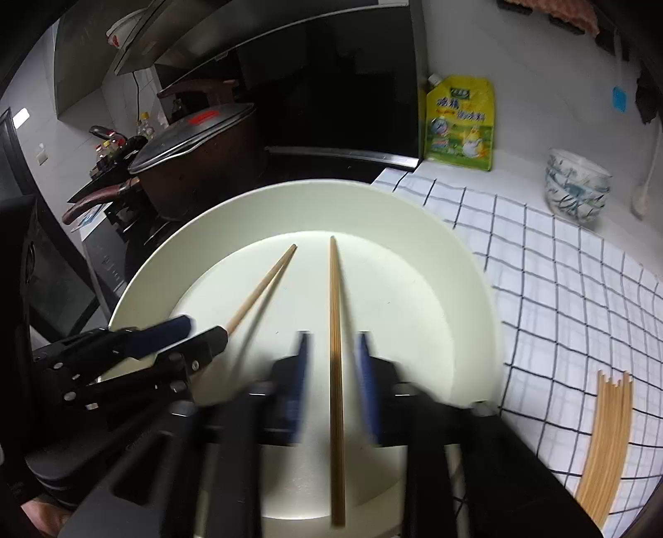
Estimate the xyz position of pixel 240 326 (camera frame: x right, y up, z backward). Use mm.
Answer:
(-78, -37, -203)

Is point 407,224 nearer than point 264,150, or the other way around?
point 407,224

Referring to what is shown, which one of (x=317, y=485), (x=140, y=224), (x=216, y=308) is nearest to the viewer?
(x=317, y=485)

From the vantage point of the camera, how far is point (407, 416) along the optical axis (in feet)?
0.225

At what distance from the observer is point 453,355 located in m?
0.160

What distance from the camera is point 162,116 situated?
63.8cm

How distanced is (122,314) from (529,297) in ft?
1.262

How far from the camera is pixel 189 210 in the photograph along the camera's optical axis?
10.30 inches

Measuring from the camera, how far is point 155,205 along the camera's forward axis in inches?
10.70

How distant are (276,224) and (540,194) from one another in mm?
428

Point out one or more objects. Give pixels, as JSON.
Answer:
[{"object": "checked cloth", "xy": [560, 269]}]

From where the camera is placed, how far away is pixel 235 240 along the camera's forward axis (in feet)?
0.846

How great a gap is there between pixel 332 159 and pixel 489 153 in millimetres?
297

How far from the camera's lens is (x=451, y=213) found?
11.32 inches

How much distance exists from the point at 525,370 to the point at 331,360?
164 millimetres

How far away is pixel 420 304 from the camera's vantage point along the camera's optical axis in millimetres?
192

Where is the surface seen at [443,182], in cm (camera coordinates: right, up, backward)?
(16.0, 14.6, -32.5)

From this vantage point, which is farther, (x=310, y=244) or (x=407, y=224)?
(x=310, y=244)
